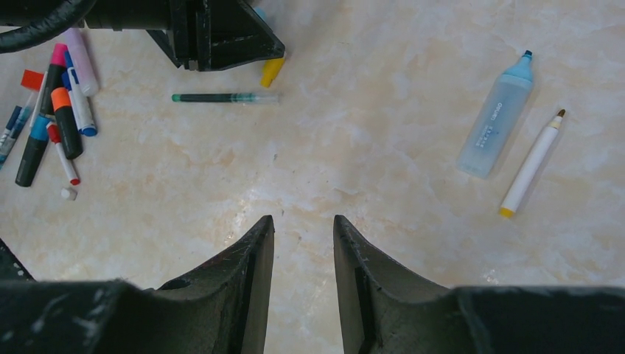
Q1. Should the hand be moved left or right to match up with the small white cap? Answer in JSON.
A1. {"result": "left"}

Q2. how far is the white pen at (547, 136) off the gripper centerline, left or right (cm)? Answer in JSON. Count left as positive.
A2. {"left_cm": -17.5}

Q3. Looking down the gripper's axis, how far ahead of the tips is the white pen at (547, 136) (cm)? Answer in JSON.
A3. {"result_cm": 9.1}

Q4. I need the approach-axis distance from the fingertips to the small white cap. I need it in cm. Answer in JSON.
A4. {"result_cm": 17.5}

